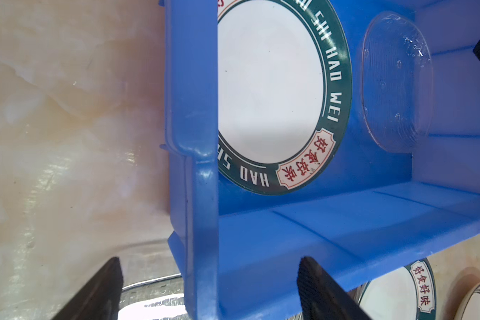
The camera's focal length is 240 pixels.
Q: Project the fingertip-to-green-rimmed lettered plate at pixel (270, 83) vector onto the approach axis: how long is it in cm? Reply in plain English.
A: For the fingertips to be even with the green-rimmed lettered plate at pixel (270, 83), the arm must advance 14.2 centimeters.
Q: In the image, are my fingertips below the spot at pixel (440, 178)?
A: Yes.
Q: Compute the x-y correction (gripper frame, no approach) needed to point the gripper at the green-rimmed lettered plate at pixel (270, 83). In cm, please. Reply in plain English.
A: The in-plane displacement between the gripper axis and the green-rimmed lettered plate at pixel (270, 83) amounts to 5.4 centimeters to the right and 3.0 centimeters up.
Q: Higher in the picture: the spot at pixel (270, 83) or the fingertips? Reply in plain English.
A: The spot at pixel (270, 83) is higher in the picture.
